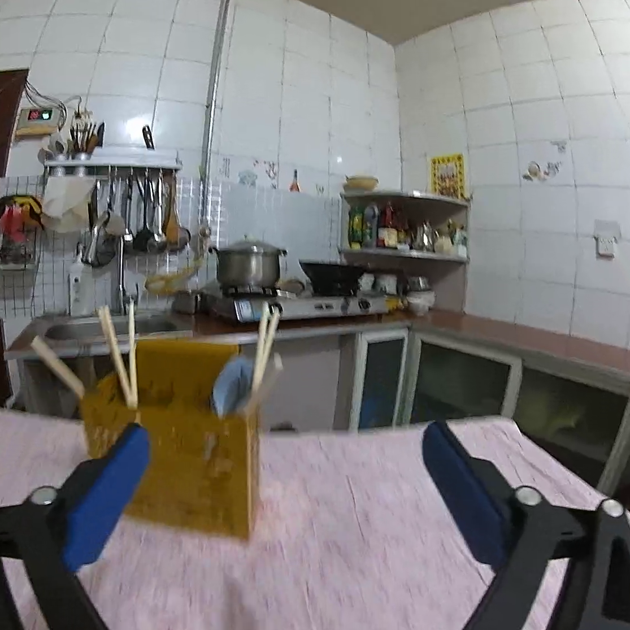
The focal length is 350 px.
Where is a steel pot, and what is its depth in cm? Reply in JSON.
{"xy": [247, 262], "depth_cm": 126.7}
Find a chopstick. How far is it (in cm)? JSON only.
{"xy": [39, 346], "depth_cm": 23.0}
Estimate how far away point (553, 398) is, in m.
0.971
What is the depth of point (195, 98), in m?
1.386
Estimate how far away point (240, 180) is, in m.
1.588
